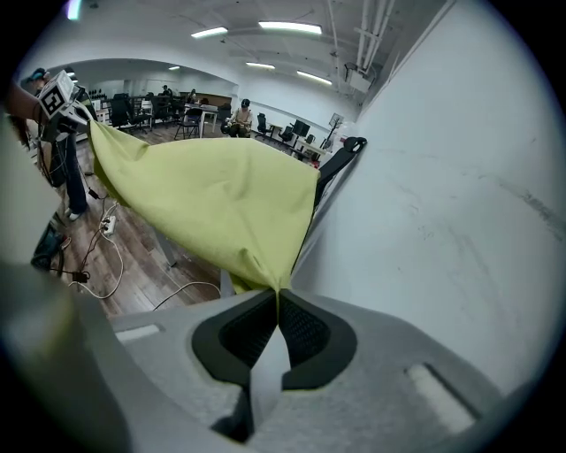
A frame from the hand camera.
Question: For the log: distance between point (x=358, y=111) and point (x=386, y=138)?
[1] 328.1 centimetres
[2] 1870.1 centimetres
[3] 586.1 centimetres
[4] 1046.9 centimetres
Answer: 3

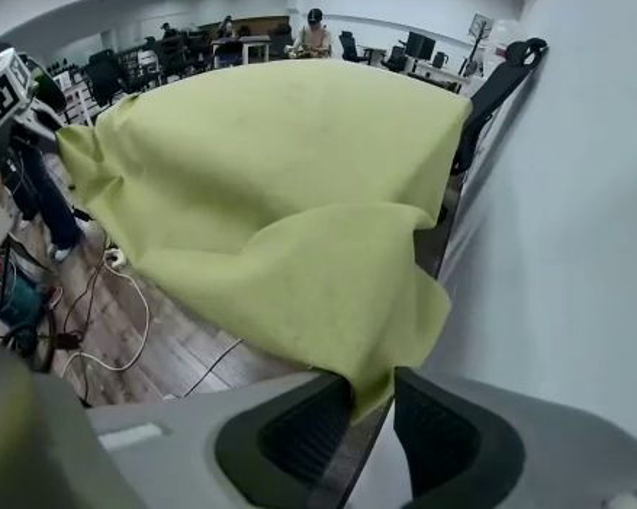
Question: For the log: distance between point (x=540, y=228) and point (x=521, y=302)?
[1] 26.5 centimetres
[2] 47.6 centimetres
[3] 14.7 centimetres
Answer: 3

